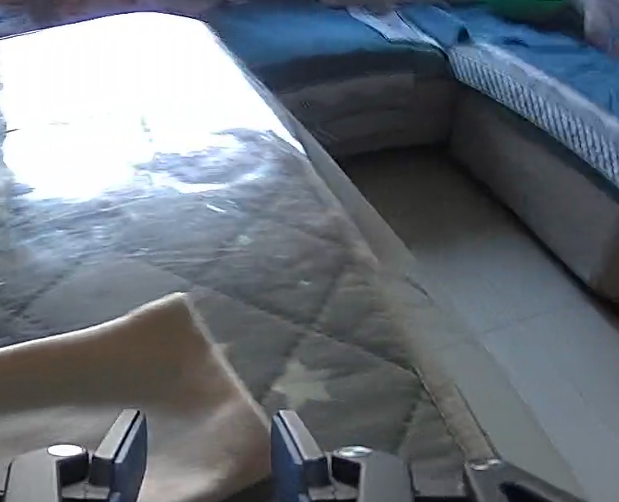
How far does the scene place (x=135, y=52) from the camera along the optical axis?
0.461 m

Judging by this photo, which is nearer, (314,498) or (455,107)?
(314,498)

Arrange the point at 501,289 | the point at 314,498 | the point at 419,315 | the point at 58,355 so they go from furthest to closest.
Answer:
the point at 501,289 → the point at 419,315 → the point at 58,355 → the point at 314,498

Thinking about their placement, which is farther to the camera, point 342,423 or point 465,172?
point 465,172

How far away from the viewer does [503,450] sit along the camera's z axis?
18.5 cm

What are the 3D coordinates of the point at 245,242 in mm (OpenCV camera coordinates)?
(-28, -4, 268)

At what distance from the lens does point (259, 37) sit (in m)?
1.528

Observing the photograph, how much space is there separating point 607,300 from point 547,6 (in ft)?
3.191

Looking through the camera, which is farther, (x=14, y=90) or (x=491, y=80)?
(x=491, y=80)

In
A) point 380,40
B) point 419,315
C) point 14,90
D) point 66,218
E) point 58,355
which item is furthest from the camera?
point 380,40

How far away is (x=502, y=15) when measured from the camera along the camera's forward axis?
179.8cm

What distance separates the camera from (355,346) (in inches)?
8.79

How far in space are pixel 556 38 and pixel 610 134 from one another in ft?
2.000

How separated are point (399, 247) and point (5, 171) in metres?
0.213

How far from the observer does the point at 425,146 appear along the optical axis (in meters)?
1.828

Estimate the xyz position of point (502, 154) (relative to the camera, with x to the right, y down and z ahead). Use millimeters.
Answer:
(511, -251, 1532)

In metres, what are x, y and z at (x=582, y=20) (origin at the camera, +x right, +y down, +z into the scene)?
(0.907, -0.739, 1.736)

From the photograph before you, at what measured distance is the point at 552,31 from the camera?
175.2 centimetres

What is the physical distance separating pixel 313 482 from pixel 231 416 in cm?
8.6

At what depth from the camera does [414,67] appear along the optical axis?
1556 mm

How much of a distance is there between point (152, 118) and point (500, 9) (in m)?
1.754

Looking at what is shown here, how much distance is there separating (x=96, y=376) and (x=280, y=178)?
15.3cm

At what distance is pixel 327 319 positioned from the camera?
23.4 centimetres
